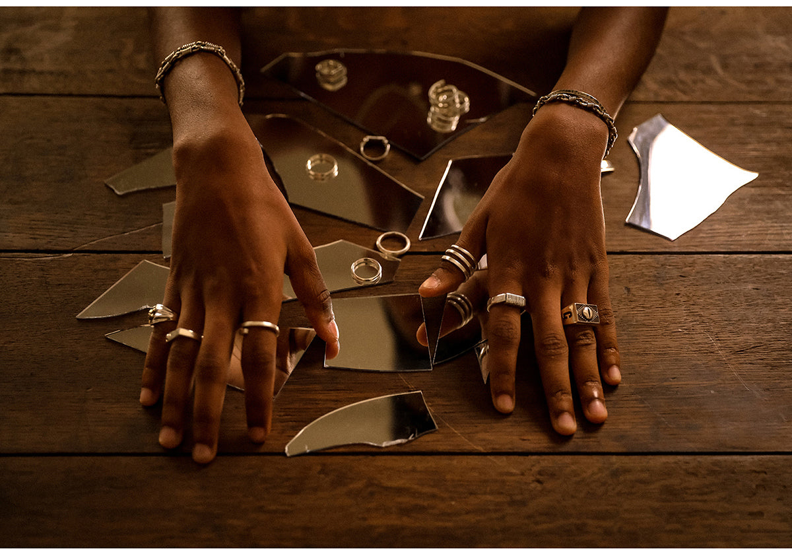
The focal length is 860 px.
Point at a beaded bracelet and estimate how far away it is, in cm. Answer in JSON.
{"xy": [193, 51], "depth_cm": 55.6}
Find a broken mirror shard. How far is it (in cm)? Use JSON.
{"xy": [399, 92], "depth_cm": 63.1}
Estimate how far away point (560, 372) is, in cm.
48.2
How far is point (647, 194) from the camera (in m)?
0.577
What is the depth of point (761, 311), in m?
0.528
